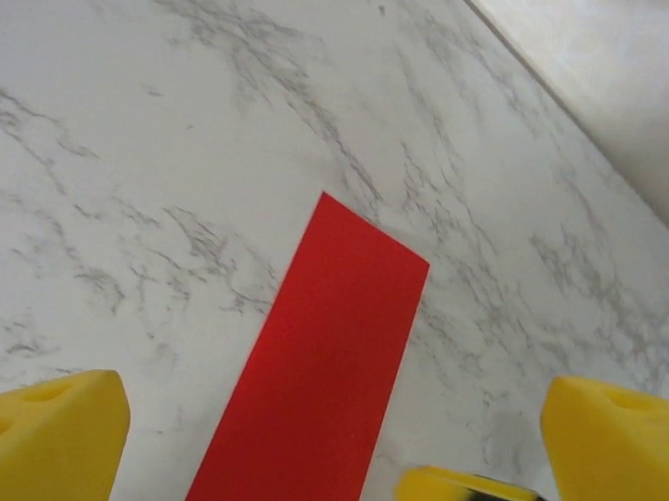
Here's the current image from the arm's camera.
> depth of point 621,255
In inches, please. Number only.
20.0
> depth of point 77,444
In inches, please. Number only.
3.0
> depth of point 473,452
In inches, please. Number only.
13.5
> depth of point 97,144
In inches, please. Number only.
9.6
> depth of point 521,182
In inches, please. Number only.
17.2
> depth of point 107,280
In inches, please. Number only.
9.3
